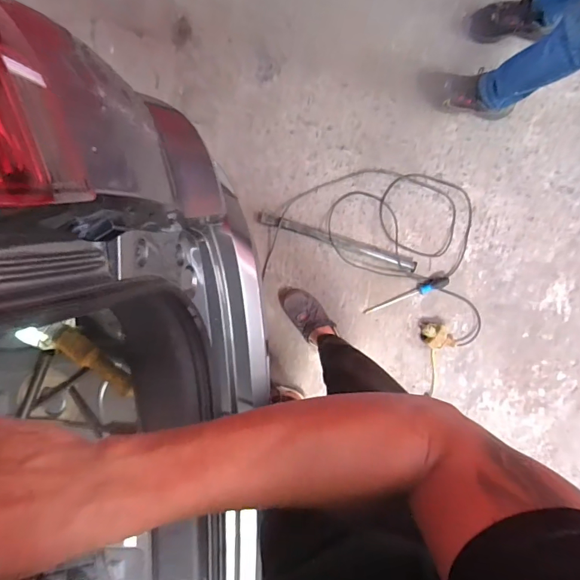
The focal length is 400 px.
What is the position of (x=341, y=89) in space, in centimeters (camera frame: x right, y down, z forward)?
(16.8, -65.0, 126.8)

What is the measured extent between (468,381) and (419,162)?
73.8cm

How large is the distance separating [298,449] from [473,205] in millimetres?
1241

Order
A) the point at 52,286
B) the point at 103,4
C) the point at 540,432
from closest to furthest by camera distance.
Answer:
the point at 52,286 < the point at 103,4 < the point at 540,432

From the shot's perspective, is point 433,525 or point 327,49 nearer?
point 433,525

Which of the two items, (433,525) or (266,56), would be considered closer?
(433,525)

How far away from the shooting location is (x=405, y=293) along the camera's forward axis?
4.253ft

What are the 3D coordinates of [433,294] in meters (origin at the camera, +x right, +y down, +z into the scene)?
(0.461, 0.013, 1.289)

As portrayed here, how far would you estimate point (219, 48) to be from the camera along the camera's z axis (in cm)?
122.3

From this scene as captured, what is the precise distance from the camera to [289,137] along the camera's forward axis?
1256 mm

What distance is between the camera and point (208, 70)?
4.023 feet

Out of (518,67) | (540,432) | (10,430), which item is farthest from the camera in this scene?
(540,432)

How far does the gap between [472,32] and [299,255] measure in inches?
35.27

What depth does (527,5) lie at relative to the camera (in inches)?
44.91

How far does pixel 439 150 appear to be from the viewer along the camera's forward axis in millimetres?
1269

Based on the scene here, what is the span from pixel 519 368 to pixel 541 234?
449mm

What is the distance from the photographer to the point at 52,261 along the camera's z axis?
0.340 meters

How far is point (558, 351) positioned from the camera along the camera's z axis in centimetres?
133.8

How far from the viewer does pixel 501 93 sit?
108.6 centimetres

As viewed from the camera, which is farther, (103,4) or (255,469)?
(103,4)

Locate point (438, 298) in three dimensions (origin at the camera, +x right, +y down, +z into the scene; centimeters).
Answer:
(48.7, 2.5, 131.1)

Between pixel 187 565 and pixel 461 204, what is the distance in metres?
1.201

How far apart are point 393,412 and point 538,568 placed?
12.9 centimetres
